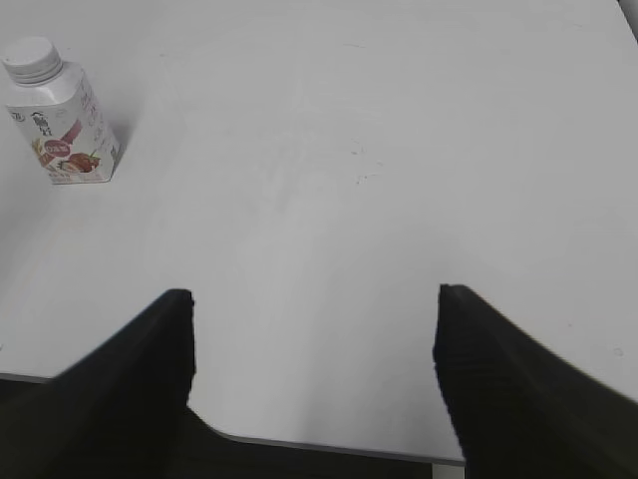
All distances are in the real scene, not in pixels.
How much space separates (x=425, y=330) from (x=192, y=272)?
180mm

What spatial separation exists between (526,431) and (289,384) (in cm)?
26.6

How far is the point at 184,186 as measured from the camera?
435mm

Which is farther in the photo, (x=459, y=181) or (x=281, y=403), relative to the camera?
(x=459, y=181)

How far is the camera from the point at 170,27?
583 millimetres

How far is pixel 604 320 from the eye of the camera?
347 millimetres

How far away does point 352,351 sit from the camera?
337 mm

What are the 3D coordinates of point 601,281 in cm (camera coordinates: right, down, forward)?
(20.7, 4.5, 36.5)

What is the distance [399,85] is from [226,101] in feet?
0.587

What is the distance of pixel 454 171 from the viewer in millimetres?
436

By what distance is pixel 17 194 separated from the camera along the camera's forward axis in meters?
0.434

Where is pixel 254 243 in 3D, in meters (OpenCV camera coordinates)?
(-0.054, 0.018, 0.394)

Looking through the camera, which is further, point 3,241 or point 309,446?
point 3,241

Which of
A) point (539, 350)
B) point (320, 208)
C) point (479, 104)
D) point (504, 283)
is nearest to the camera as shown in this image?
point (539, 350)

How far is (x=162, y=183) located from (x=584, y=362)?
14.13 inches

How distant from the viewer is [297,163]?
44.8 centimetres

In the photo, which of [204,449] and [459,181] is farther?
[459,181]

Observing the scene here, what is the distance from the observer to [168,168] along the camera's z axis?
1.475ft

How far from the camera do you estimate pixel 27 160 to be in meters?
0.458

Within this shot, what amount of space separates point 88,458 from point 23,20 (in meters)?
0.687

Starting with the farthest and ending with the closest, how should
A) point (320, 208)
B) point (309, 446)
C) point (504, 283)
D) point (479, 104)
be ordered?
point (479, 104) → point (320, 208) → point (504, 283) → point (309, 446)

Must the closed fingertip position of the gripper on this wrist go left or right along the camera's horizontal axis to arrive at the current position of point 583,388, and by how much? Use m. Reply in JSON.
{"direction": "right", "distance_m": 0.042}

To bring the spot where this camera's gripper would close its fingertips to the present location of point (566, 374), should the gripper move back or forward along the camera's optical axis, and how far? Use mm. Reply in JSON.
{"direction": "back", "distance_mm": 41}

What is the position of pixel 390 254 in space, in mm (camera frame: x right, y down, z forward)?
(54, 26, 384)

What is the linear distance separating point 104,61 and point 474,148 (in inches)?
16.06

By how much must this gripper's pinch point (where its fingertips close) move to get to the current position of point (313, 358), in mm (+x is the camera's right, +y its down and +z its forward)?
(-4, 68, 214)

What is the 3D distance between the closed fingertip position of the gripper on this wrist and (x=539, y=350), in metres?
0.052
